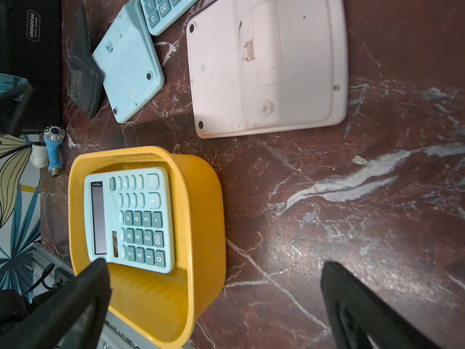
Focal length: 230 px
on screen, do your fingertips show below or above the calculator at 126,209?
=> below
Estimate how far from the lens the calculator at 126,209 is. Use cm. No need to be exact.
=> approx. 30 centimetres
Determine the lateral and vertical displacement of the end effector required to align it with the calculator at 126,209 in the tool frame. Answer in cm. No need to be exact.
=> left by 12 centimetres and down by 12 centimetres
